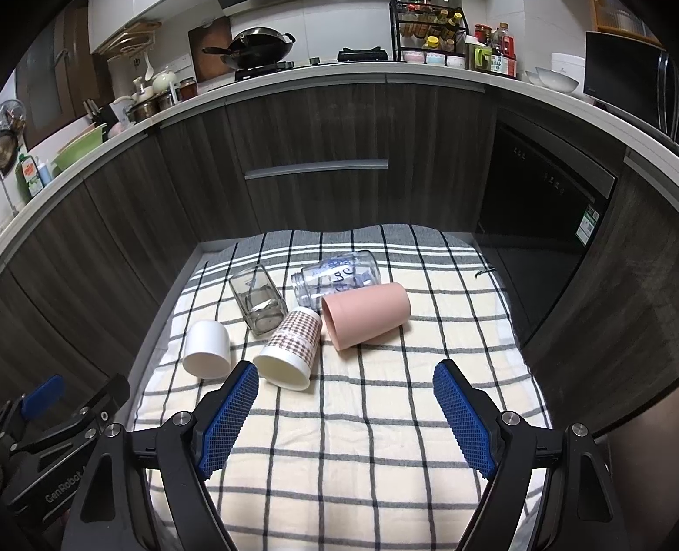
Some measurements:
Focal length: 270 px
Q1. What depth would a depth sensor at the camera report for the white cup located at <207, 350> (millimetres)? Number only. Answer skip if you can't see it.
A1. 300

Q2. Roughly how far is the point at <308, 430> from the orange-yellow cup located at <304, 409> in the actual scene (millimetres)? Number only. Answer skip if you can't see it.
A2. skip

Q3. whats closer to the camera the point at <448, 325> or the point at <312, 167>
A3. point at <448, 325>

Q4. Could you work out the distance between the point at <396, 149> and the pink cup located at <366, 314> (millimetres)? Number only. Answer skip if you can't see it.
A4. 821

Q5. Is the camera closer to the patterned paper cup than to the point at <455, 346>? Answer skip if you can't see it.
A5. Yes.

Q6. Say whether the point at <343, 499> sits closer to the lens than the point at <209, 242> does.
A6. Yes.

